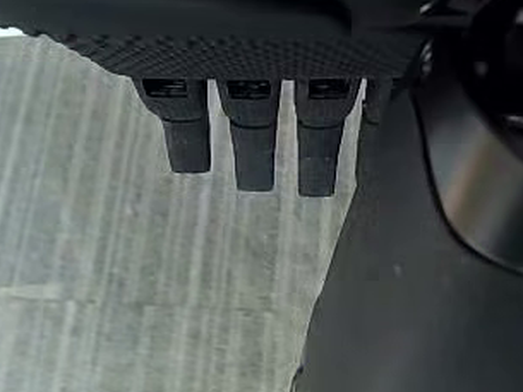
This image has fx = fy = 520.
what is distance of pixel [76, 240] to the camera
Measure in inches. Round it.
24 in

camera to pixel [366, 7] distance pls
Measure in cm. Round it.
6 cm

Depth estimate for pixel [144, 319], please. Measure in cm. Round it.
56 cm

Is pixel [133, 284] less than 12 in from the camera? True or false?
False

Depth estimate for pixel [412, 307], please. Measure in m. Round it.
0.06 m

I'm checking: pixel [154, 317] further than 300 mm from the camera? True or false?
True

